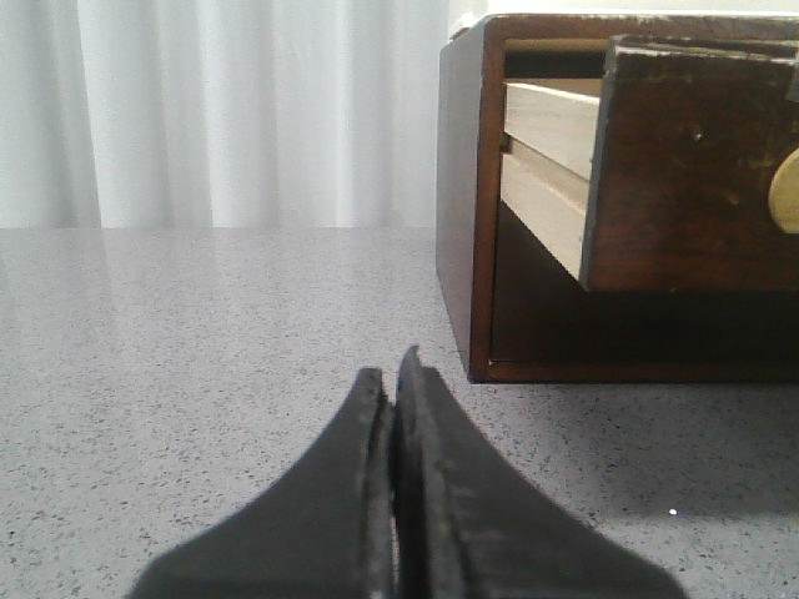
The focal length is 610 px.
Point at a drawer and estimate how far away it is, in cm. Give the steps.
Pixel: (651, 174)
Edges: (649, 38), (649, 290)
Span in the image = 290 - 38 = 252 px
True span ≈ 7.9 cm
Distance from the camera = focal length · true span / span in the image = 610 · 7.9 / 252 = 19.1 cm
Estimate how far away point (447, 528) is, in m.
0.068
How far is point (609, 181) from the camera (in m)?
0.193
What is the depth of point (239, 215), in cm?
77.9
